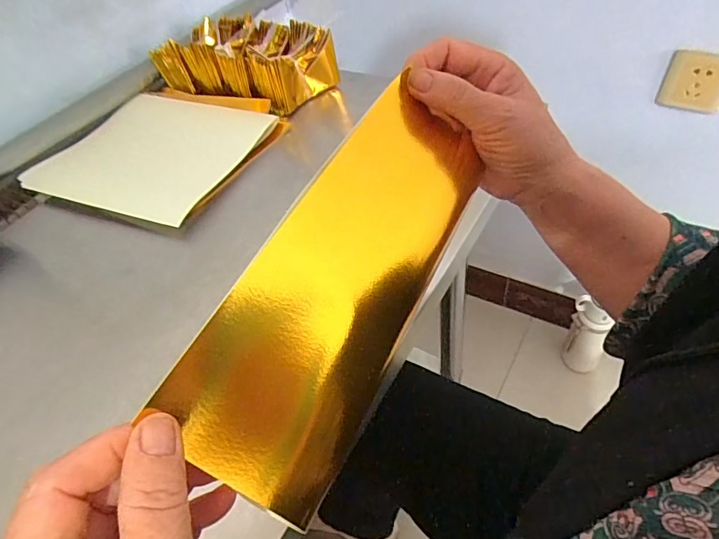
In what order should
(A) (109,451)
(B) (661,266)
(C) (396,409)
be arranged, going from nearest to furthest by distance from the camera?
(A) (109,451) → (B) (661,266) → (C) (396,409)

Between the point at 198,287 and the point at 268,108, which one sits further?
the point at 268,108

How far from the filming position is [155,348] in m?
0.421

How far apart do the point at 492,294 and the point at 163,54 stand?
908mm

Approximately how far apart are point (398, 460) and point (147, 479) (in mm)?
406

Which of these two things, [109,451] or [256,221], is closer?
[109,451]

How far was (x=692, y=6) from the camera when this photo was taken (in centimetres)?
59.8

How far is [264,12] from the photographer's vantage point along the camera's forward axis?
941 millimetres

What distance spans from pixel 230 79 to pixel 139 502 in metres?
0.601

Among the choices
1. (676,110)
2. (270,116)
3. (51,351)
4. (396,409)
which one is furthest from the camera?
(676,110)

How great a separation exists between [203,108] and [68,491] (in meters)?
0.596

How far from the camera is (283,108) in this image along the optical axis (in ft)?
2.088

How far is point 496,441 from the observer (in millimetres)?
501

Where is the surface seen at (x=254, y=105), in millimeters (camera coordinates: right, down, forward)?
(-138, -217, 629)

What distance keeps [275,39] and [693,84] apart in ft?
1.993

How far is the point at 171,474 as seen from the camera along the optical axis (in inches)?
6.48

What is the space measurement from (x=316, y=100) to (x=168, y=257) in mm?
309

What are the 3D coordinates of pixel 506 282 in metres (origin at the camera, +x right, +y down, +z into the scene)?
(0.370, 0.032, 1.180)

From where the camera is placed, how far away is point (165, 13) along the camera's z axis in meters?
0.757

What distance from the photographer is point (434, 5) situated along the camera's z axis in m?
0.814

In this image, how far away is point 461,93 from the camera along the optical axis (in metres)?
0.283

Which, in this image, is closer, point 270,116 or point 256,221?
point 256,221

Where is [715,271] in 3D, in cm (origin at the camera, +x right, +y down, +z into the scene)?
(22.7, 0.1, 29.8)
